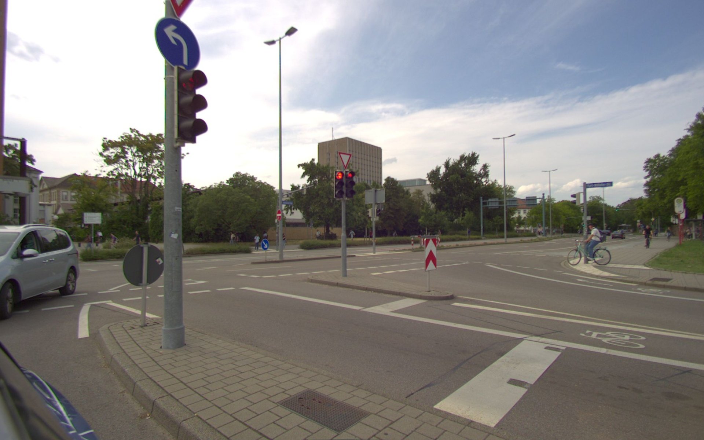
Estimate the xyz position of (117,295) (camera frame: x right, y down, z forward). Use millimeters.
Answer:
(-5460, 1778, 8727)

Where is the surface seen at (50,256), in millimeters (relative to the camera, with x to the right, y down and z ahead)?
(-6579, 821, 8134)

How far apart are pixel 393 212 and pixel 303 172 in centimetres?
1946

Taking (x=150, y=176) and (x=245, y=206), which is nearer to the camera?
(x=245, y=206)

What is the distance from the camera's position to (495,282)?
440 inches

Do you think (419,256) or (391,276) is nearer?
(391,276)

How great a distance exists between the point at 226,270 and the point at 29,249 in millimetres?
7731

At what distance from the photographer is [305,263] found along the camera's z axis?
1910cm

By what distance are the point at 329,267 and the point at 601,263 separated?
1145 cm

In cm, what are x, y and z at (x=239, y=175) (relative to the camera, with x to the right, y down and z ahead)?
(-1224, -474, 4165)

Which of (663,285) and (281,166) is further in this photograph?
(281,166)

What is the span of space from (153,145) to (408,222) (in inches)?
1994

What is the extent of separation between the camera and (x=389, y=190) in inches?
2661

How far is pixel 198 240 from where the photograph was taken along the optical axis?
156 ft

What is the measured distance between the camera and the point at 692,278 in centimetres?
1172

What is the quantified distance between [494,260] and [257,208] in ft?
86.9

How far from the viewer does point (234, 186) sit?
4032 cm

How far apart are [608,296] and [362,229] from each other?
2571 inches

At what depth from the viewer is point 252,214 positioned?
3776 cm

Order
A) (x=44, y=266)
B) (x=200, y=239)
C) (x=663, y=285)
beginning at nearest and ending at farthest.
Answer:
(x=44, y=266)
(x=663, y=285)
(x=200, y=239)

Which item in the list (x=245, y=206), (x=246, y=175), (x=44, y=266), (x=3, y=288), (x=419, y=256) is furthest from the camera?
(x=246, y=175)

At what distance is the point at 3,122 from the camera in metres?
51.9

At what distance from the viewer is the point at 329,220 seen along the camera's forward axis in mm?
49237
